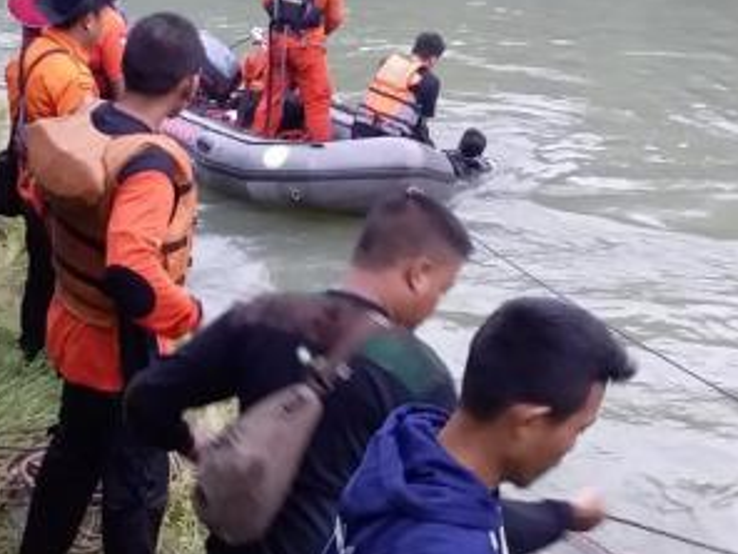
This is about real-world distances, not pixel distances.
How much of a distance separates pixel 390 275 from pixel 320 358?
192 millimetres

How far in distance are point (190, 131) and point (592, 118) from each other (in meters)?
4.53

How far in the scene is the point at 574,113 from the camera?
14131 millimetres

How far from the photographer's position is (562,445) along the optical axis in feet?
7.10

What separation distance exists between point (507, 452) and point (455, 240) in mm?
703

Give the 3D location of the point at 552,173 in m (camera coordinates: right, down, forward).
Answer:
(1.41, -0.80, 11.89)

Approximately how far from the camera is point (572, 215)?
10768 mm

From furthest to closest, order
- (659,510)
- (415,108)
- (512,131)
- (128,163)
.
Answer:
(512,131)
(415,108)
(659,510)
(128,163)

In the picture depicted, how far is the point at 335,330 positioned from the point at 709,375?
18.1ft

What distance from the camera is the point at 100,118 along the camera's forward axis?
3.64 meters

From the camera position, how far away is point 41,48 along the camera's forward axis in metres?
5.21

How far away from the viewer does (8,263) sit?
22.5 ft

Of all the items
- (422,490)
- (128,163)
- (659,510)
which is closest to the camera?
(422,490)

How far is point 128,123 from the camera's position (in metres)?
3.63

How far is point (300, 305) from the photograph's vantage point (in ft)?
9.18

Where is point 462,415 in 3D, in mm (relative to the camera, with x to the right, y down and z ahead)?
(130, 193, 2143)

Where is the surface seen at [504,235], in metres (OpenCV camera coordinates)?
(0.90, -0.27, 10.26)

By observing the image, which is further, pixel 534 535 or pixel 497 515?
pixel 534 535

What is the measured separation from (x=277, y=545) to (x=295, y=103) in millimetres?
8228

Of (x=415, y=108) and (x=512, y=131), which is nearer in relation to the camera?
(x=415, y=108)

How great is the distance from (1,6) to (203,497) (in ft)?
54.2

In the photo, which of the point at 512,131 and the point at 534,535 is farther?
the point at 512,131

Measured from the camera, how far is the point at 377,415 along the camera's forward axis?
106 inches
